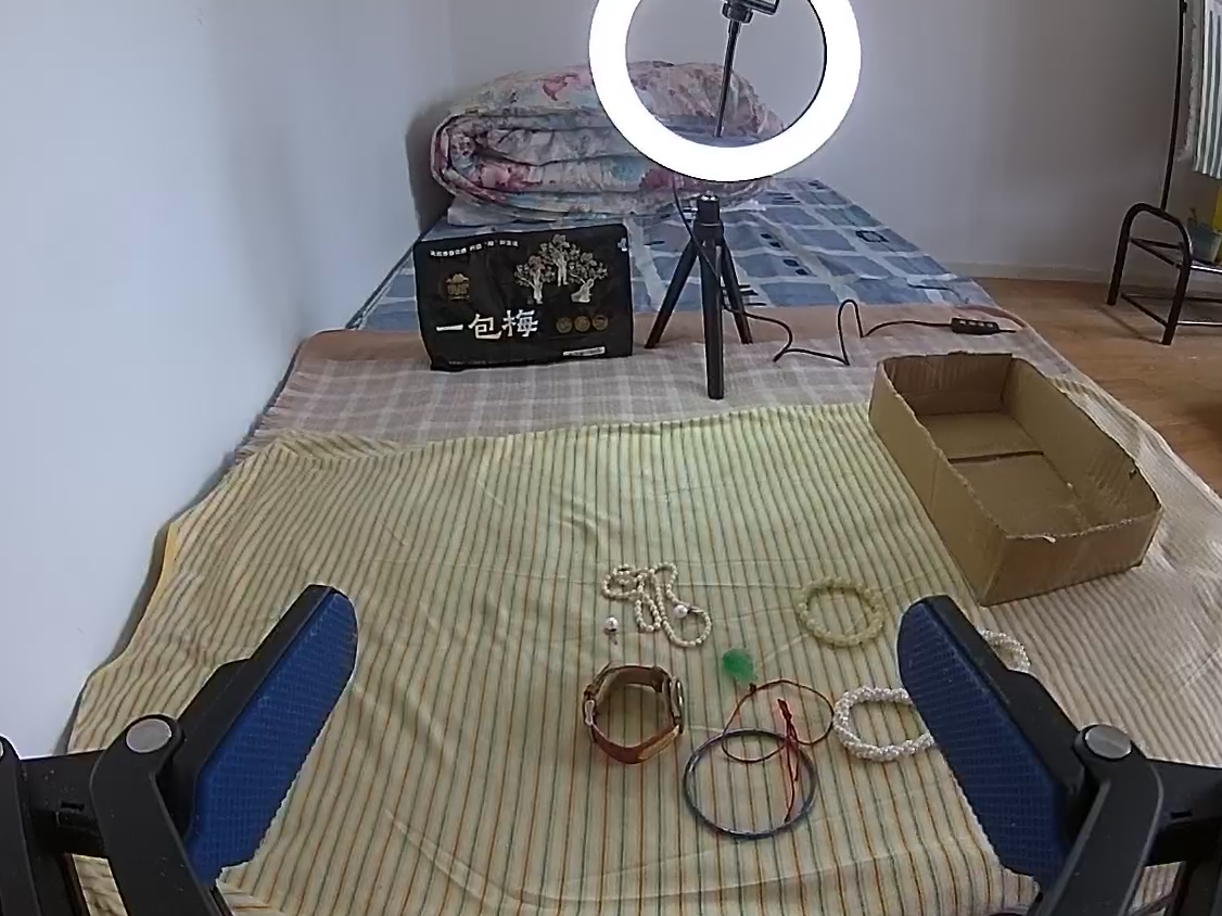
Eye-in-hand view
Given the location of the yellow striped cloth at (456, 546), the move that brings the brown-strap watch at (635, 704) there in camera terms is 13.0 cm left, 7.0 cm up and 11.6 cm forward.
The vertical direction in the picture that takes the yellow striped cloth at (456, 546) to the black printed bag at (523, 308) is up.
Distance to the camera of the black printed bag at (523, 308), compared with the brown-strap watch: farther.
